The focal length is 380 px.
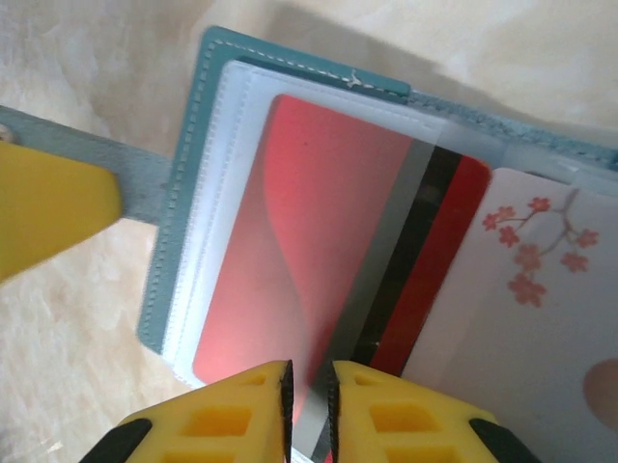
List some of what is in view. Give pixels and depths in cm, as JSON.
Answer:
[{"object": "teal card holder", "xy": [183, 193], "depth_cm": 11.1}, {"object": "red credit card", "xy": [319, 222], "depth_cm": 8.9}]

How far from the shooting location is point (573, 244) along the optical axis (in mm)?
64

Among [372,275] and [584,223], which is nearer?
[584,223]

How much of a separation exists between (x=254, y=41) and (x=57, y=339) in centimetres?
21.6

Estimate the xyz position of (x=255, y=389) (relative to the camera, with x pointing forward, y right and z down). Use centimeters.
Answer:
(7.4, -1.1, 3.0)

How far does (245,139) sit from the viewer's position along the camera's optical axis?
0.097 meters

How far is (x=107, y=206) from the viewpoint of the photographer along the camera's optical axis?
0.107 metres

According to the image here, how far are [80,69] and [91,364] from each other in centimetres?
15.4

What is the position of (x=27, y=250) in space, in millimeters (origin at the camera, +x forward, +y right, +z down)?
(87, -66, 3)

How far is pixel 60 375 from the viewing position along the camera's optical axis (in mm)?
223

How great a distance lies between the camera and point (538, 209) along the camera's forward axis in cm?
6.7

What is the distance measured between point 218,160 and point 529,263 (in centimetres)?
7.7

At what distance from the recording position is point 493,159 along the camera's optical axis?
7.4 cm

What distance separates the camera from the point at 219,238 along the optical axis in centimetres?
10.3

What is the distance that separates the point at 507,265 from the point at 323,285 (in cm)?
3.9

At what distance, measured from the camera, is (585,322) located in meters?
0.063

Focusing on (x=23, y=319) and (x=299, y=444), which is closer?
(x=299, y=444)

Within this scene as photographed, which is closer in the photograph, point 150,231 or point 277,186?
point 277,186
